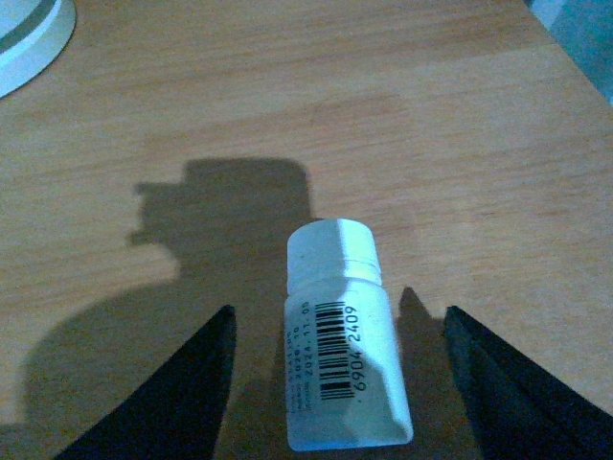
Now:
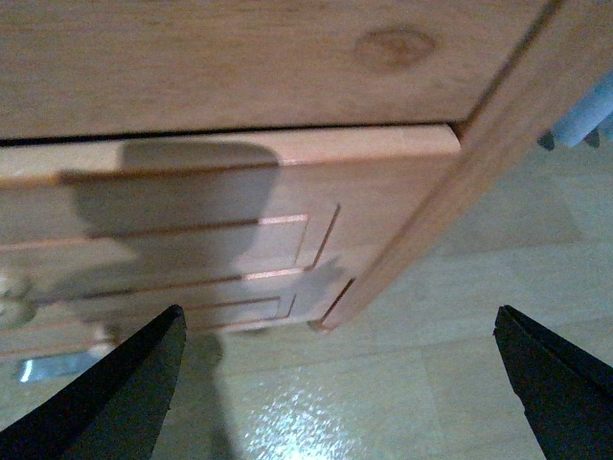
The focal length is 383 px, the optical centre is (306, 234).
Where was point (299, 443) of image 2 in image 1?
out of view
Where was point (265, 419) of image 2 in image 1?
out of view
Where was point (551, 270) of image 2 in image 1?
out of view
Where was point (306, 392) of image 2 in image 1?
out of view
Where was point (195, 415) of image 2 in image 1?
out of view
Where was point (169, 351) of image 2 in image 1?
on the gripper
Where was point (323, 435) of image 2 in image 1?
out of view
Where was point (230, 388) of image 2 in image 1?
out of view
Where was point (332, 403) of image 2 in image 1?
out of view
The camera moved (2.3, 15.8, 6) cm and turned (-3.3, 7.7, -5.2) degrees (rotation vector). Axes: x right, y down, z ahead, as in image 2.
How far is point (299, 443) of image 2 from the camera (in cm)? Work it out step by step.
Match in image 1: out of view, so can't triangulate
Estimated depth ~ 44.8 cm
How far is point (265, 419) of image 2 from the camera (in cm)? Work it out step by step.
Match in image 1: out of view, so can't triangulate
Estimated depth ~ 45.7 cm
